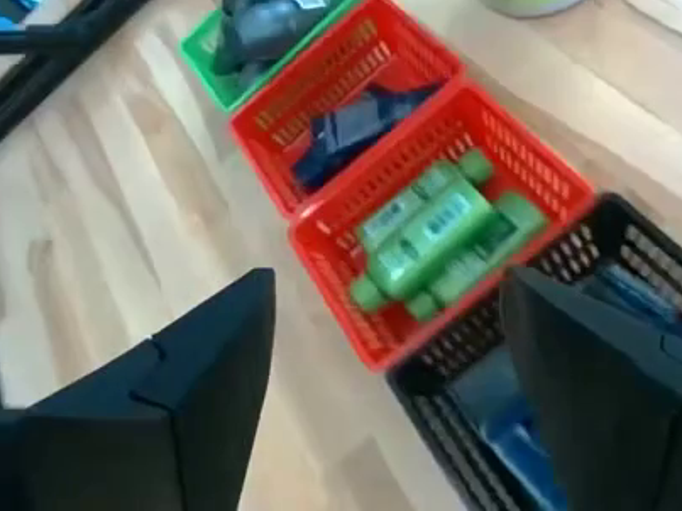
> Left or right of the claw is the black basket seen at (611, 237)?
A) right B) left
A
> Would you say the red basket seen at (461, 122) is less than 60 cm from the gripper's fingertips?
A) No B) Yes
B
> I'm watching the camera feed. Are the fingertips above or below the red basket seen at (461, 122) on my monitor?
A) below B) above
A
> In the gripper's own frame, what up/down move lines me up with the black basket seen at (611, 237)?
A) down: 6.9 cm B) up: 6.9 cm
A
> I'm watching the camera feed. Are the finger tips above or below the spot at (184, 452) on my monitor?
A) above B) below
A
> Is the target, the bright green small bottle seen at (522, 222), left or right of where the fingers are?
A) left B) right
B
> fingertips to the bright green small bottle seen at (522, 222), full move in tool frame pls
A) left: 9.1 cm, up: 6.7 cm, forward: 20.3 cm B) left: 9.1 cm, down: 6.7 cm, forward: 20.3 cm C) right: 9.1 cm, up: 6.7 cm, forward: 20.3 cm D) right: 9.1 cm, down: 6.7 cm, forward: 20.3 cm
D
